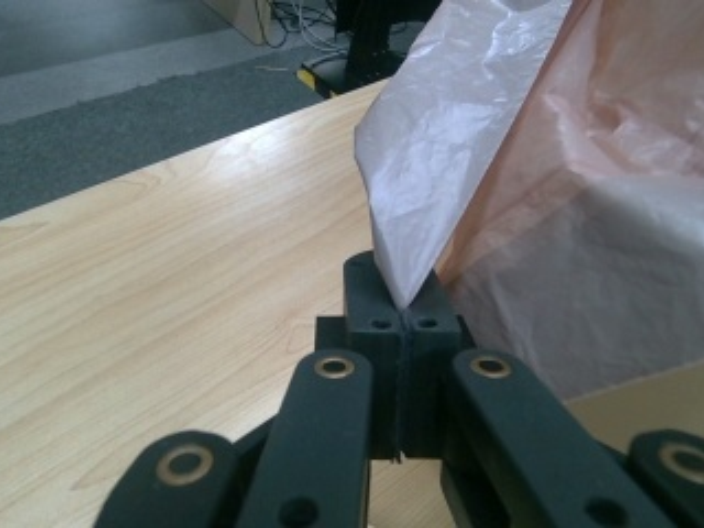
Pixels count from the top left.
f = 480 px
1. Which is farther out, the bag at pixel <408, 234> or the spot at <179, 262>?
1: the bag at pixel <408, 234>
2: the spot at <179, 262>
2: the spot at <179, 262>
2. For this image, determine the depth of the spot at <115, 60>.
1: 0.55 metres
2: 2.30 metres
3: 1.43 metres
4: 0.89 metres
3: 1.43 metres
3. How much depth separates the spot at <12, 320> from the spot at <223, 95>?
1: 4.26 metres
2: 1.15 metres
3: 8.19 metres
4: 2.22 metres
2: 1.15 metres
